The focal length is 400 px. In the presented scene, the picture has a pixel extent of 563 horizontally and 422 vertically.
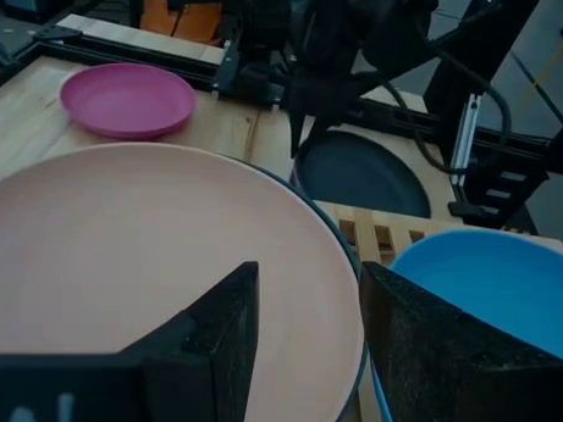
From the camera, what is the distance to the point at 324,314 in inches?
8.12

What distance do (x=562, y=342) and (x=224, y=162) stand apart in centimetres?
24.3

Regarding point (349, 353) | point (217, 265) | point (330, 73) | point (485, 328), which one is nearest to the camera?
point (485, 328)

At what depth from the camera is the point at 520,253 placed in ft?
0.86

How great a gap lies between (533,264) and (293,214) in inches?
6.52

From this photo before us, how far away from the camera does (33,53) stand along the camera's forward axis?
26.65 inches

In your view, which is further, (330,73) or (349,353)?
(330,73)

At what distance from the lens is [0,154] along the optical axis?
19.68 inches

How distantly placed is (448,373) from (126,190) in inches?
8.72

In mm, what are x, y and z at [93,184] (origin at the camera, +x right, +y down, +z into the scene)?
(-112, -16, 235)

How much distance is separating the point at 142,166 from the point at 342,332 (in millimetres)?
155

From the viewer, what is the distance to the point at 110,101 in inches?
24.40

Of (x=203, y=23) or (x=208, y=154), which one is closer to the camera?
(x=208, y=154)

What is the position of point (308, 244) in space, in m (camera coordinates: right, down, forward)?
(0.016, 0.020, 0.231)

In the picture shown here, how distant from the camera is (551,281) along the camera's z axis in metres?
0.26

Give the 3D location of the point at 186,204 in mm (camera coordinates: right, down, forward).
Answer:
(-60, -4, 251)

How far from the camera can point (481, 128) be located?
0.74 meters

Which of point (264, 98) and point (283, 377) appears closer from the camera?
point (283, 377)

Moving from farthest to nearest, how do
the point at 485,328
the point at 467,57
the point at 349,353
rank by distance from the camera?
the point at 467,57, the point at 349,353, the point at 485,328

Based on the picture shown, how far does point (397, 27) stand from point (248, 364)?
35.8 centimetres

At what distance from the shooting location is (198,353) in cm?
6.0

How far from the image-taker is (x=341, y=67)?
41.5 cm

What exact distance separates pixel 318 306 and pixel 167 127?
1.451 feet
